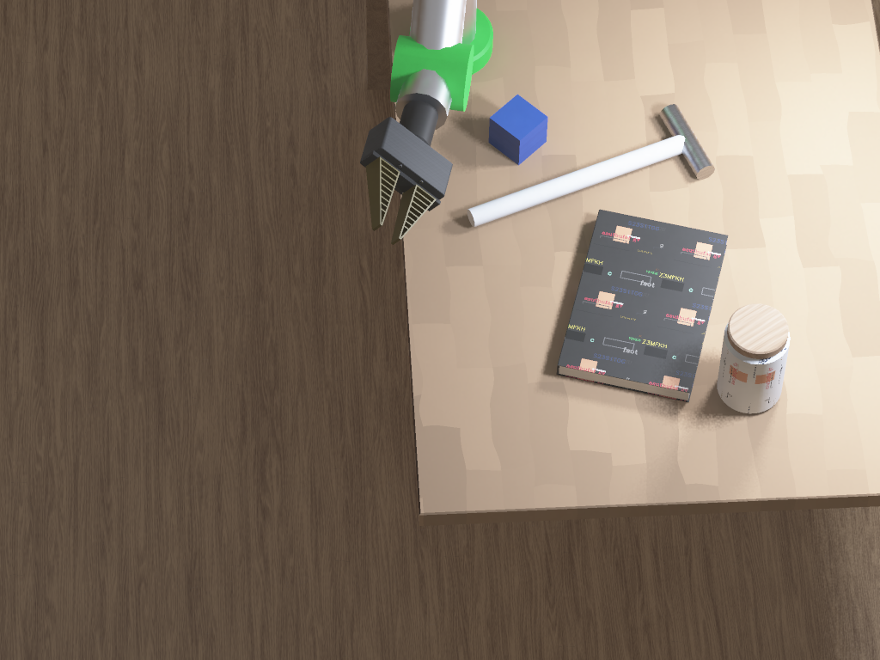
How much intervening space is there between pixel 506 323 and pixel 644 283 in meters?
0.183

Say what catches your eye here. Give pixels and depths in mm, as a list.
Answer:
- block (517, 129): 4578 mm
- jar (754, 358): 4301 mm

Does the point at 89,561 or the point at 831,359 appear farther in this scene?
the point at 89,561

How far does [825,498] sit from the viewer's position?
4.337 meters

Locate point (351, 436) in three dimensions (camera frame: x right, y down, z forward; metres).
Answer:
(-0.133, 0.160, 5.304)

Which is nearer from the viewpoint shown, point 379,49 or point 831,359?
point 831,359

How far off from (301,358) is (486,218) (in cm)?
90.1

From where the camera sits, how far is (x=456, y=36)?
14.307ft

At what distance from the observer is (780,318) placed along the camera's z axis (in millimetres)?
4316

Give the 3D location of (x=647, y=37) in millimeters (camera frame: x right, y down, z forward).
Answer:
(279, -393, 4734)

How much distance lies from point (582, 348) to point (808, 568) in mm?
903

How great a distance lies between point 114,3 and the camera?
576.5 cm

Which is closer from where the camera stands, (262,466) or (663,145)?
(663,145)

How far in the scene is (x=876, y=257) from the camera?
4.537m

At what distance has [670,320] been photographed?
14.605ft

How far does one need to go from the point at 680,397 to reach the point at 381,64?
136.9cm

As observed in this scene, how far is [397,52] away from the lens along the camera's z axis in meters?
4.344

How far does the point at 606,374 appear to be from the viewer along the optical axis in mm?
4405
